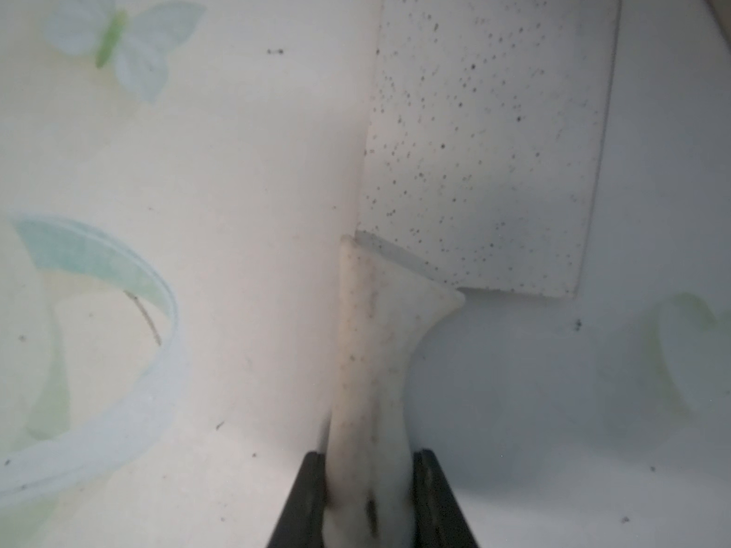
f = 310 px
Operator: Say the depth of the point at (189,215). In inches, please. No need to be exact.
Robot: 4 inches from the camera.
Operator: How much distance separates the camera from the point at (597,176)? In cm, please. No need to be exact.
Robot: 10 centimetres or so.
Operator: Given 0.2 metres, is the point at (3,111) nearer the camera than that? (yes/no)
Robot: yes
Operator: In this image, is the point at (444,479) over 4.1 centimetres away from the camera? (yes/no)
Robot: yes
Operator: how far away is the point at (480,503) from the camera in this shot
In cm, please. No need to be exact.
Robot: Depth: 10 centimetres.
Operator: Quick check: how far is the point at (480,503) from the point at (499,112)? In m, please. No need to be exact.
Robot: roughly 0.11 metres
